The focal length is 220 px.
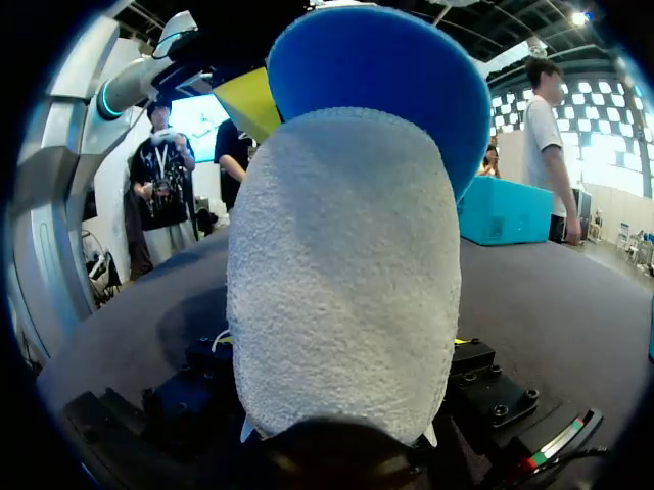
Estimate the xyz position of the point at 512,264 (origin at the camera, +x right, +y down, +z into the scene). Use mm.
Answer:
(283, 23, 272)

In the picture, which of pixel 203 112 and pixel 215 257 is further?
pixel 203 112

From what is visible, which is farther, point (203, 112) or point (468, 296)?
point (203, 112)

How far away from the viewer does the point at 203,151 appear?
1.448 meters

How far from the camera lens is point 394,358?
0.140 feet

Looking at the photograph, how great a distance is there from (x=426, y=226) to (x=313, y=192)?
29 millimetres

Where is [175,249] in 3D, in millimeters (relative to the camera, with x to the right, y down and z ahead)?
(-1125, -10, 1141)

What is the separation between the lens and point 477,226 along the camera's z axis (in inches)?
15.04

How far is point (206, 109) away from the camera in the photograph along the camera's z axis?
131.5 cm

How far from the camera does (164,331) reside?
141mm

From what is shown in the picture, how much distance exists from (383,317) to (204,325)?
0.612ft

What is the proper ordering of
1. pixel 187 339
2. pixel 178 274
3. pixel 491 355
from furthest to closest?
pixel 178 274
pixel 187 339
pixel 491 355

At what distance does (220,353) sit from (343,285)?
0.199ft

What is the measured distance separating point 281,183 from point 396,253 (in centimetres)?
3.3

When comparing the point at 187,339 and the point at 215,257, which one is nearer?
the point at 187,339

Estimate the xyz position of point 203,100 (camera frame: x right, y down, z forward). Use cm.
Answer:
(-122.6, -134.5, 126.7)

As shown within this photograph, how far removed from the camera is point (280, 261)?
0.157 ft

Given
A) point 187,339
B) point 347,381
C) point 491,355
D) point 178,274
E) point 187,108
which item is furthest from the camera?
point 187,108

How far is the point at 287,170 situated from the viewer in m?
0.051

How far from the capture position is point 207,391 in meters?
0.048

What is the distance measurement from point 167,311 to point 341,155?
9.57 inches

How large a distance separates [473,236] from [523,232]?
0.152 m

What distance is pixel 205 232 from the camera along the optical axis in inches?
122.19
